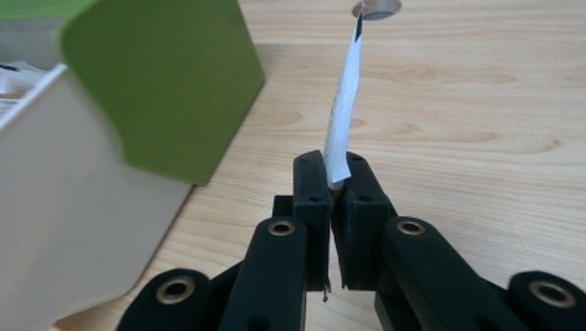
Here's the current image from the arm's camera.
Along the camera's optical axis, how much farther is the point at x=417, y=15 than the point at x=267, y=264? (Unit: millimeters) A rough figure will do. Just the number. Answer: 241
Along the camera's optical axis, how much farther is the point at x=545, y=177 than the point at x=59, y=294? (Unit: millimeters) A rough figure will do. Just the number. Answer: 27
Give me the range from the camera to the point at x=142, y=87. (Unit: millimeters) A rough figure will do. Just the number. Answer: 169
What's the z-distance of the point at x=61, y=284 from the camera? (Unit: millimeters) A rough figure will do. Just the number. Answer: 150
